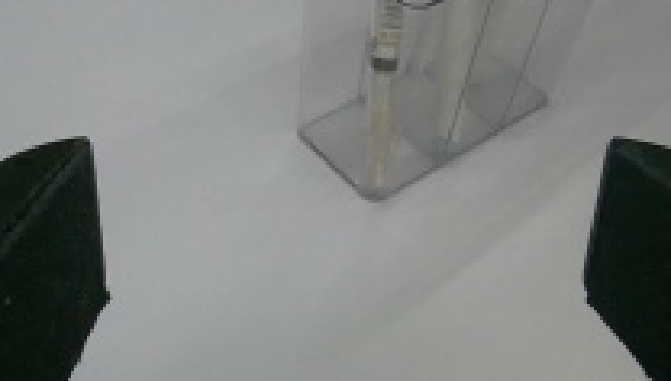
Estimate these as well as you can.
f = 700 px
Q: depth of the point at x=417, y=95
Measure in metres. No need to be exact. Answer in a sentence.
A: The range from the camera to the point at x=417, y=95 is 0.28 m.
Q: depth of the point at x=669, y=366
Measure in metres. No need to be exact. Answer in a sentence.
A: The range from the camera to the point at x=669, y=366 is 0.09 m.
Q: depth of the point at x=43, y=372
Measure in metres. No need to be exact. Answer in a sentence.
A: The range from the camera to the point at x=43, y=372 is 0.08 m.
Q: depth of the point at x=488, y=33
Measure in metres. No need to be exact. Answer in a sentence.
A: The range from the camera to the point at x=488, y=33 is 0.28 m.
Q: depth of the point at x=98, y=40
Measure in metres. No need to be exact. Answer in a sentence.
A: The range from the camera to the point at x=98, y=40 is 0.38 m.
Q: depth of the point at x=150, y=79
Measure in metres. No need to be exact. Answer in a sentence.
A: The range from the camera to the point at x=150, y=79 is 0.36 m.
